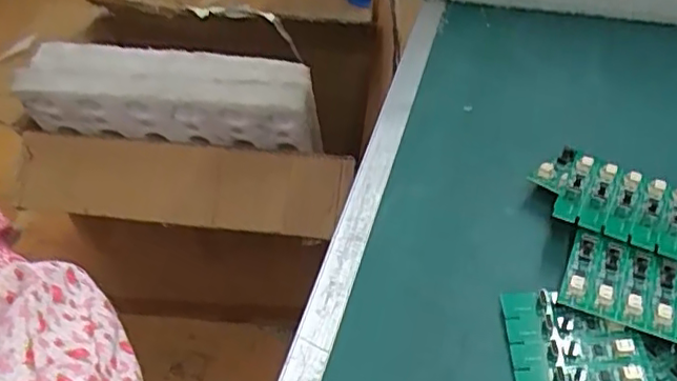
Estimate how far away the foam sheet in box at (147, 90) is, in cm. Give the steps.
Edge pixels: (10, 84), (316, 109)
Real size ≈ 41.9 cm
Size in pixels = √((316 − 10)² + (109 − 84)²) = 307 px
Focal length ≈ 650 px
Depth = focal length × real size / size in pixels = 650 × 41.9 / 307 = 88.7 cm
